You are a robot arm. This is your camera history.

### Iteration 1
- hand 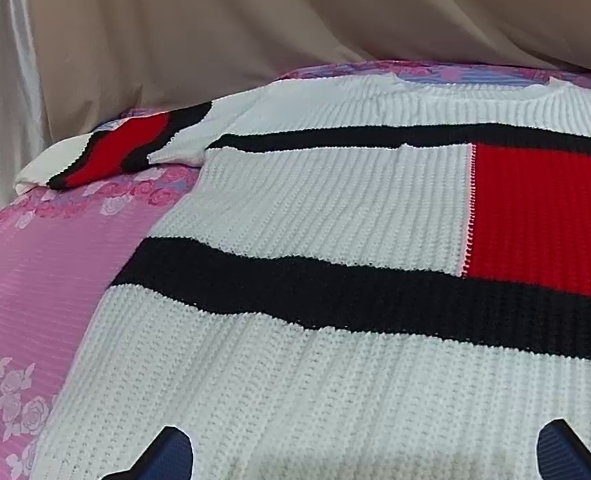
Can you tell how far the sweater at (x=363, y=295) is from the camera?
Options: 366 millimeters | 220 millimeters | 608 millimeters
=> 220 millimeters

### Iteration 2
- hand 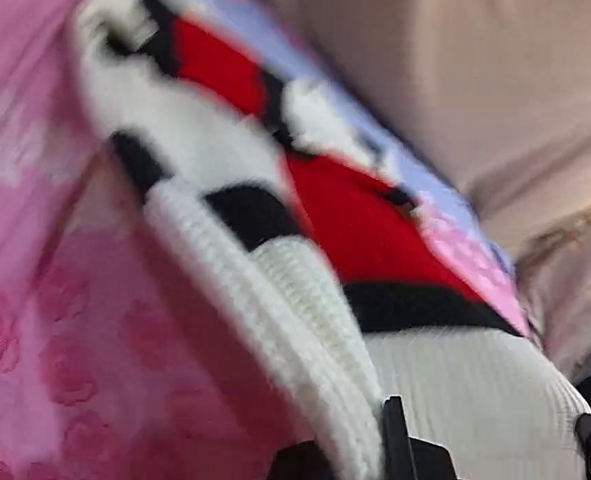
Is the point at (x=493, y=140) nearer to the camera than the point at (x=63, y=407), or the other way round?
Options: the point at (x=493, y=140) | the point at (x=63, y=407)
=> the point at (x=63, y=407)
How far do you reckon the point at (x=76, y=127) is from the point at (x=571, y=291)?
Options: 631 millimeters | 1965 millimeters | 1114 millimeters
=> 1114 millimeters
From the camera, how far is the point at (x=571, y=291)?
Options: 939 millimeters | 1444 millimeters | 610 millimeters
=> 939 millimeters

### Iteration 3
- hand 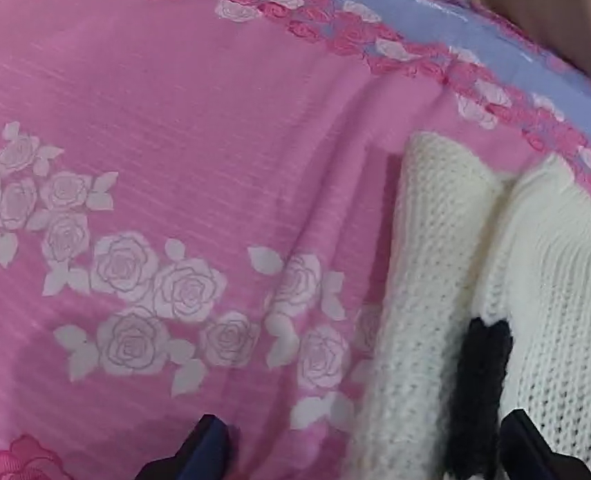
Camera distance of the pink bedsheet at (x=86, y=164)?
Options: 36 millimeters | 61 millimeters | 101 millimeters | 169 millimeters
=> 169 millimeters
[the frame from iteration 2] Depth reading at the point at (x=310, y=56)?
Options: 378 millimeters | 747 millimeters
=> 747 millimeters

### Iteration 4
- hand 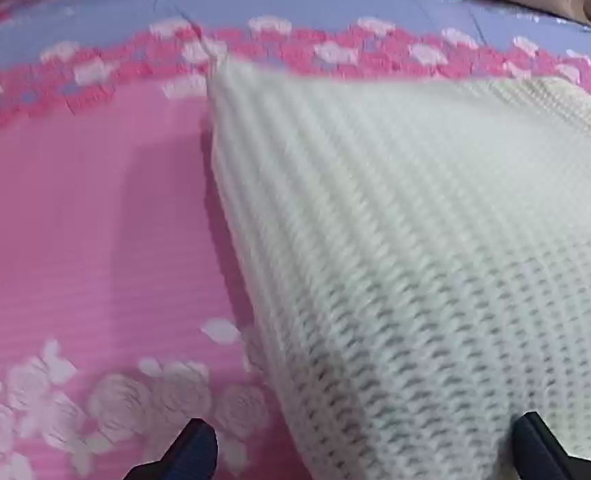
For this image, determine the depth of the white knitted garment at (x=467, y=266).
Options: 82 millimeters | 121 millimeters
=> 121 millimeters
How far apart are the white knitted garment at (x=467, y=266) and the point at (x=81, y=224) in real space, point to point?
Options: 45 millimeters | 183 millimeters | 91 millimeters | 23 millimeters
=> 183 millimeters
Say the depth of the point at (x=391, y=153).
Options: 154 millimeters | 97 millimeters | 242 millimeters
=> 154 millimeters
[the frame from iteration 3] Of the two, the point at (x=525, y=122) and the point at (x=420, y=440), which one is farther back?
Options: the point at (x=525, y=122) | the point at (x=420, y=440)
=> the point at (x=525, y=122)
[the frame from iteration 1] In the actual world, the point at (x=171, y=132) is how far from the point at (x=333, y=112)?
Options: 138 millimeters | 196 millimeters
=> 196 millimeters
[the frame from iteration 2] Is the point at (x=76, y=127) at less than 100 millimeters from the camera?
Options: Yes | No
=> No
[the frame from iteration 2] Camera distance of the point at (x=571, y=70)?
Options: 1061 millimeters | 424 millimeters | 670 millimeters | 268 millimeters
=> 670 millimeters
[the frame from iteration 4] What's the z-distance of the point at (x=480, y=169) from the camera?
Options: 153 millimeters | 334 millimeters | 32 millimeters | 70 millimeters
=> 153 millimeters
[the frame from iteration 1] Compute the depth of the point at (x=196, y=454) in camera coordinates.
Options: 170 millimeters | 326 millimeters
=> 170 millimeters
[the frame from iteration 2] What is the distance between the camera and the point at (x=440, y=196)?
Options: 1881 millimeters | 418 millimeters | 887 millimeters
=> 887 millimeters
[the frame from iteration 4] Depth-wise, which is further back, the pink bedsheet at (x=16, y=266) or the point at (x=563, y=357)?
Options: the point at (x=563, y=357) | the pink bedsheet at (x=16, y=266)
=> the pink bedsheet at (x=16, y=266)
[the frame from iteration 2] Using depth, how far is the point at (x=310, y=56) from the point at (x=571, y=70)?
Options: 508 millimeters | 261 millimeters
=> 508 millimeters
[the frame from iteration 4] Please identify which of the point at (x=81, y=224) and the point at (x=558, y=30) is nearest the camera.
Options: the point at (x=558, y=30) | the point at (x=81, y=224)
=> the point at (x=81, y=224)
